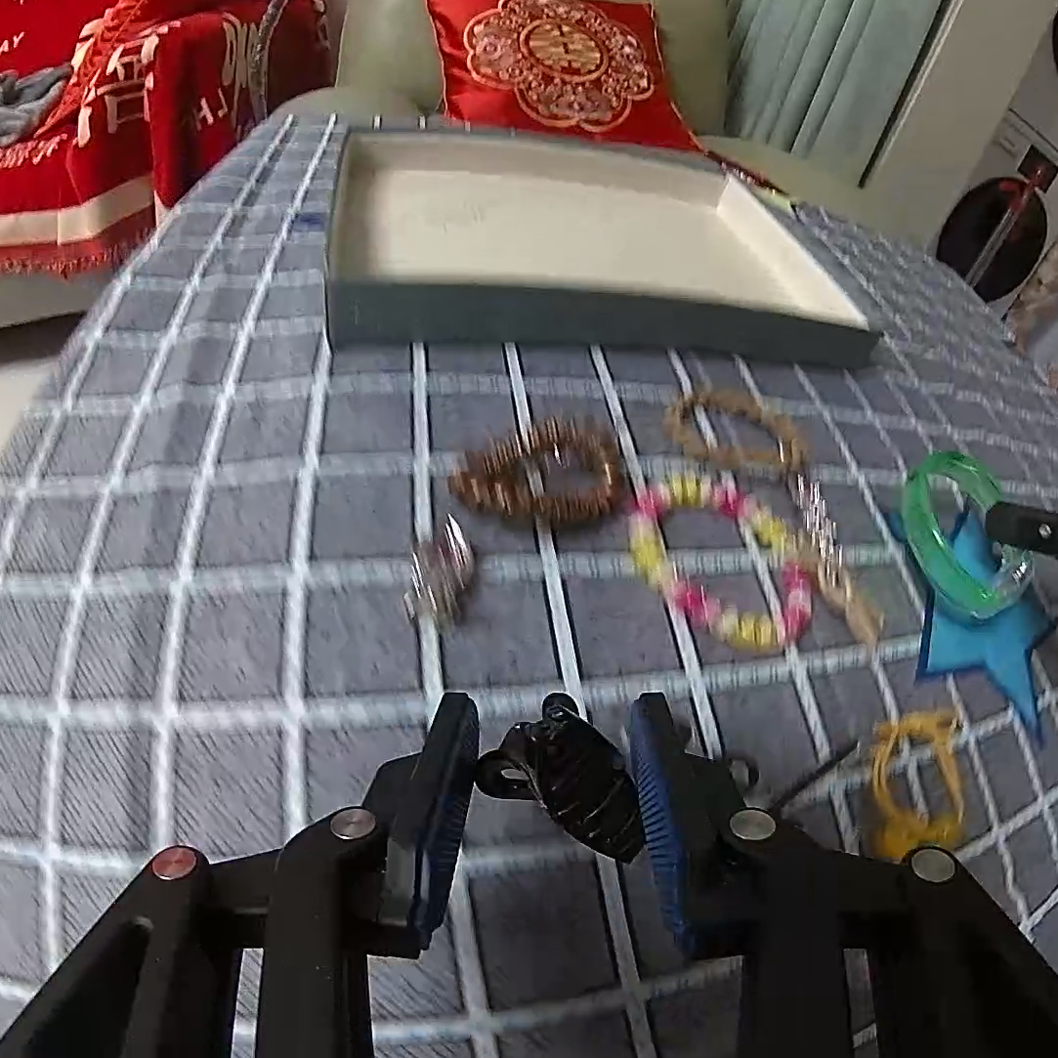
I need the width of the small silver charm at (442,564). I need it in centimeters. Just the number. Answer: 1.9
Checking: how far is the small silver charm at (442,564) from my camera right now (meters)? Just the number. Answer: 0.180
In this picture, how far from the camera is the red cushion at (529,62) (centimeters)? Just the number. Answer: 68.1
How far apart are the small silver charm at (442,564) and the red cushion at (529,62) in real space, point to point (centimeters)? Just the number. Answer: 89.6
